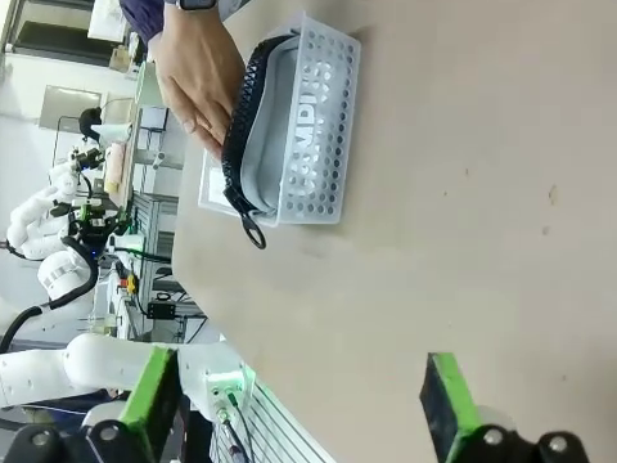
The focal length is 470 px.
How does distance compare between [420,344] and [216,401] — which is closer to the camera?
[420,344]

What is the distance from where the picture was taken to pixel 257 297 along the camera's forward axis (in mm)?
637

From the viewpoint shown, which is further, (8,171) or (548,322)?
(8,171)

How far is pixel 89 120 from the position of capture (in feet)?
7.290

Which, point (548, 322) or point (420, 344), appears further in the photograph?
point (420, 344)

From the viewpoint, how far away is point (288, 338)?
54.9cm

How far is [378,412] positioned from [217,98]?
35.9 cm

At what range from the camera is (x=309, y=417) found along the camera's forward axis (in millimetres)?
486

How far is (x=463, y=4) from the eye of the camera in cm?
33.1

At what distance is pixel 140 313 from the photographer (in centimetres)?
244.3

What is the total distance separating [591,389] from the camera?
0.722 feet

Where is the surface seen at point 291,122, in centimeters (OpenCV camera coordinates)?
(-1.5, -10.1, 42.3)

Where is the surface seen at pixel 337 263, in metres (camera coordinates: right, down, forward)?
(0.029, 0.032, 0.471)

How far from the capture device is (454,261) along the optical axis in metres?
0.331

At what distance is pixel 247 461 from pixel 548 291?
2.835 ft

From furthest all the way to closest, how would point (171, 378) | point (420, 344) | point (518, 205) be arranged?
point (420, 344), point (518, 205), point (171, 378)

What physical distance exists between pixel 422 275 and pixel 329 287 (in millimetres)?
140

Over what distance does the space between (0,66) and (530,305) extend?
5.854 meters

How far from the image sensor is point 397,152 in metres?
0.400

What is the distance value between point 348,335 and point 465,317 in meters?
0.148

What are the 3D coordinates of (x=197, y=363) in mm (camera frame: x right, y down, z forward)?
(-240, 291, 973)

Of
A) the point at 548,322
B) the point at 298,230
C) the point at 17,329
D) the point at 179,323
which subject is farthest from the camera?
the point at 179,323

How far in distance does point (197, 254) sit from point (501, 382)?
0.742m
